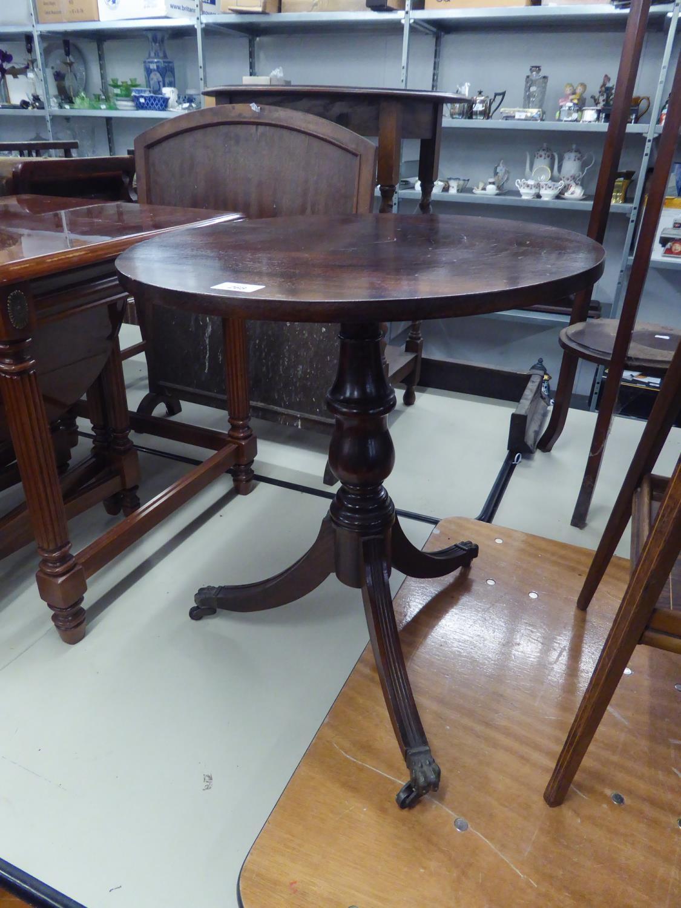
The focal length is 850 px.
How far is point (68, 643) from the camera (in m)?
1.357
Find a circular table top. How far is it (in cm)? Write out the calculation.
Position in the image: (359, 269)
Endpoints: (120, 272), (603, 258)
Apparent size = √((603 − 120)² + (272 − 258)²) = 483 px
Actual size ≈ 56.8 cm
Depth = focal length × actual size ÷ apparent size = 850 × 56.8 ÷ 483 = 100.0 cm
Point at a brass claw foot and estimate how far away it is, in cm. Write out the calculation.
Position in the image: (419, 776)
Endpoints: (405, 809), (428, 746)
Apparent size = √((428 − 405)² + (809 − 746)²) = 67 px
Actual size ≈ 8.2 cm
Depth = focal length × actual size ÷ apparent size = 850 × 8.2 ÷ 67 = 104.0 cm
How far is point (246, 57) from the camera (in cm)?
323.9
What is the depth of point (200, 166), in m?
1.853
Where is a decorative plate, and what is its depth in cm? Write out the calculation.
Position in the image: (61, 66)
Endpoints: (54, 43), (76, 94)
Apparent size = √((76 − 54)² + (94 − 43)²) = 56 px
Actual size ≈ 23.7 cm
Depth = focal length × actual size ÷ apparent size = 850 × 23.7 ÷ 56 = 359.7 cm
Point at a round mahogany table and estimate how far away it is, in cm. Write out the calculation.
Position in the image: (361, 391)
Endpoints: (357, 219), (402, 804)
Apparent size = √((402 − 357)² + (804 − 219)²) = 587 px
Actual size ≈ 76.4 cm
Depth = focal length × actual size ÷ apparent size = 850 × 76.4 ÷ 587 = 110.6 cm
